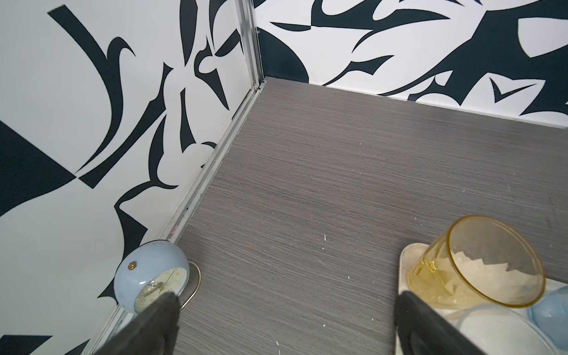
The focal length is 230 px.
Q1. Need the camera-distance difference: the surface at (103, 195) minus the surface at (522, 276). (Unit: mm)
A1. About 96mm further away.

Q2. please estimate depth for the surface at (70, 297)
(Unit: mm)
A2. Depth: 304mm.

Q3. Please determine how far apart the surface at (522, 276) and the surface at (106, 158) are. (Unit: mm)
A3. I get 503mm.

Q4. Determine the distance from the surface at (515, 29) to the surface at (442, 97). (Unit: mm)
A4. Somewhere around 148mm.

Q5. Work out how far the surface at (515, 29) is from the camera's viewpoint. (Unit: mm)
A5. Around 411mm.

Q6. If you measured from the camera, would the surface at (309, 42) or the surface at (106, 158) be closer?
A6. The surface at (106, 158) is the nearer one.

